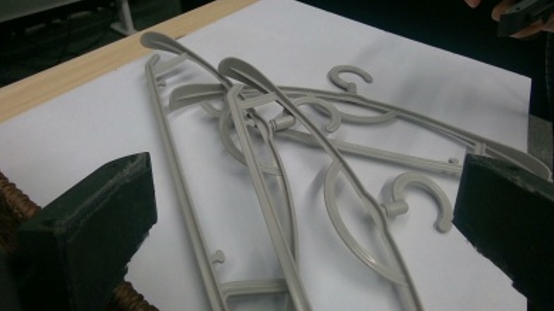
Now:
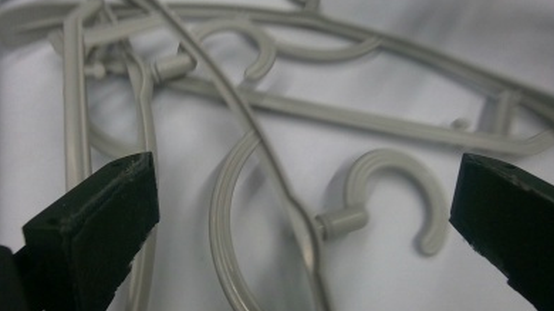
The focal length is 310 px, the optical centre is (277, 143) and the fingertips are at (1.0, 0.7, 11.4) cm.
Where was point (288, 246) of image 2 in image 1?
[364, 223]
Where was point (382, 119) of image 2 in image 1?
[407, 156]
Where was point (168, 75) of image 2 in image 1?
[279, 128]
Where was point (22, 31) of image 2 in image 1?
[180, 99]
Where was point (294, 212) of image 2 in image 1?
[368, 202]
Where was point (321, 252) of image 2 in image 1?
[387, 222]
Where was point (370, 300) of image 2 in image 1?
[414, 253]
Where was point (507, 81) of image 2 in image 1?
[477, 138]
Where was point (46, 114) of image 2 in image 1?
[202, 148]
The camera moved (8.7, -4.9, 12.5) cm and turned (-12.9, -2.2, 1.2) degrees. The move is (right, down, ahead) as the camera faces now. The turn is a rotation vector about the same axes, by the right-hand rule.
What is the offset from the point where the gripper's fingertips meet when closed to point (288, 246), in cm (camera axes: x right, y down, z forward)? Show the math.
Match in image 1: (364, 223)
Lens distortion: small
Without the rotation = (364, 223) rotated by (12.9, 2.2, -1.2) degrees = (375, 150)
Shift in y = 150 - 246 = -96 px
Pixels from centre = 150 - 143 = 7 px
Depth = (focal length * move down - pixels from centre * move ahead) / shift = (310 * (-4.9) - 7 * 12.5) / (-96) = (-1519 - 87.5) / (-96) = -1606.5 / (-96) = 16.7 cm
Right of the camera = (x - centre x) * depth / focal length = (288 - 277) * 16.7 / 310 = 0.6 cm
Down from the camera = (y - centre y) * depth / focal length = (246 - 143) * 16.7 / 310 = 5.5 cm
Offset = (right, down, depth) - fingertips = (0.6, 5.5, 16.7) - (1.0, 0.7, 11.4) = (-0.4, 4.8, 5.3) cm
Would closing now pinch that exact spot? no
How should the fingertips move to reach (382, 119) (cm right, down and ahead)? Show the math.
Match in image 1: (407, 156)
Lens distortion: small
Without the rotation = (407, 156) rotated by (12.9, 2.2, -1.2) degrees = (423, 82)
Shift in x = 423 - 382 = 41 px
Pixels from centre = 423 - 277 = 146 px
Depth = (focal length * move right - pixels from centre * move ahead) / shift = (310 * 8.7 - 146 * 12.5) / 41 = (2697 - 1825) / 41 = 872 / 41 = 21.3 cm
Right of the camera = (x - centre x) * depth / focal length = (382 - 277) * 21.3 / 310 = 7.2 cm
Down from the camera = (y - centre y) * depth / focal length = (119 - 143) * 21.3 / 310 = -1.6 cm
Offset = (right, down, depth) - fingertips = (7.2, -1.6, 21.3) - (1.0, 0.7, 11.4) = (6.2, -2.3, 9.9) cm
Would closing now pinch that exact spot? no
